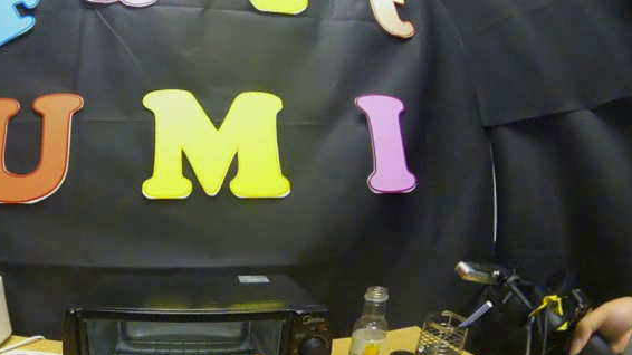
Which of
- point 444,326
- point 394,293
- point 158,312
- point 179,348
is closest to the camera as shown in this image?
point 158,312

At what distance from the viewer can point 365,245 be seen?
0.854 m

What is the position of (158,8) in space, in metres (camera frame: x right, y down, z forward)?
(-0.354, -0.516, 0.774)

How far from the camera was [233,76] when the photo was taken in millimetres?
828

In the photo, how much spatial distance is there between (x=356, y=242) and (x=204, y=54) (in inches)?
24.70

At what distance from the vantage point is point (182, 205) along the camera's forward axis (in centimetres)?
70.8

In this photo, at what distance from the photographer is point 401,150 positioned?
92.4cm

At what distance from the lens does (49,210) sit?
58.7cm

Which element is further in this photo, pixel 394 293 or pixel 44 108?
pixel 394 293

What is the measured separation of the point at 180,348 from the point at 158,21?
2.772 feet

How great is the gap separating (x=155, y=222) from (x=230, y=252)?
17.7 centimetres

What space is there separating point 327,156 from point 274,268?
0.315m

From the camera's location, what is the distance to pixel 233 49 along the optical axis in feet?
2.751

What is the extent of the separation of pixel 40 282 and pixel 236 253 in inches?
17.22

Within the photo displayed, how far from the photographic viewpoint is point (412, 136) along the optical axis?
0.947m

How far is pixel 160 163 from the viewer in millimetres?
712

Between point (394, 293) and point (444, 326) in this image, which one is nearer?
point (444, 326)

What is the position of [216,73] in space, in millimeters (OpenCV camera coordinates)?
(-222, -290, 811)

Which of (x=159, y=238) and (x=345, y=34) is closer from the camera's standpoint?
(x=159, y=238)

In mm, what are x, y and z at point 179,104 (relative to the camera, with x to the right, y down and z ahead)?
(-299, -195, 758)

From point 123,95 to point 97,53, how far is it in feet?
0.507

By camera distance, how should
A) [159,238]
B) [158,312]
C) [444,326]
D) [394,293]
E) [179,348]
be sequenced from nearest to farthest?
[158,312]
[179,348]
[444,326]
[159,238]
[394,293]

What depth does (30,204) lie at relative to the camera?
1.867 feet
